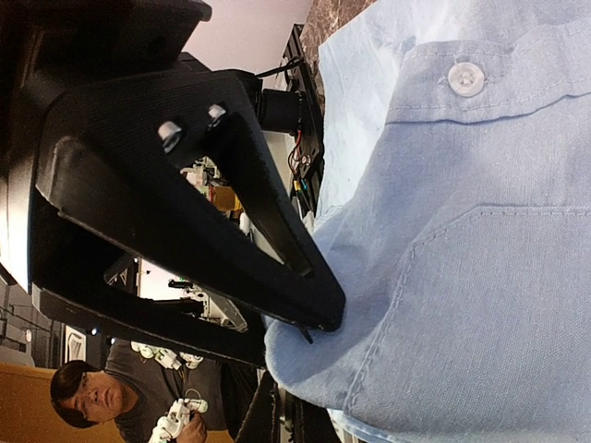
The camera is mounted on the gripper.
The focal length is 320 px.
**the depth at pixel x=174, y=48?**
Approximately 74 millimetres

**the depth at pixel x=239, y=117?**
Approximately 84 millimetres

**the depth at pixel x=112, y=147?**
Approximately 42 millimetres

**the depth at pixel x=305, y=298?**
Approximately 71 millimetres

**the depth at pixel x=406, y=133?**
Approximately 91 millimetres

